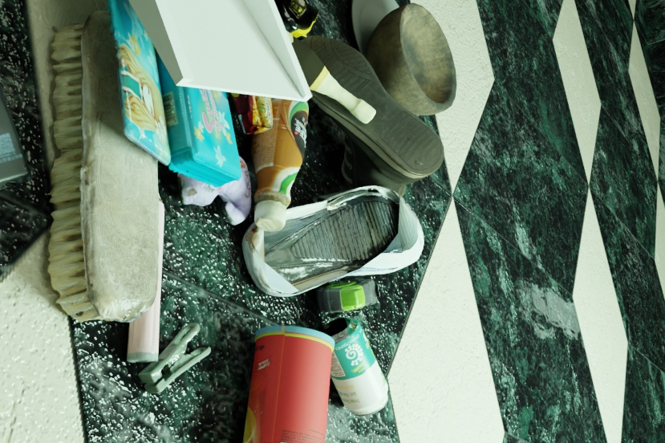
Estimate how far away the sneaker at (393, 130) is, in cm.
93.0
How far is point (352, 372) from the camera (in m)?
0.799
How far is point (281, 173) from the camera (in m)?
0.766
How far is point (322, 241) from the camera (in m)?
0.822
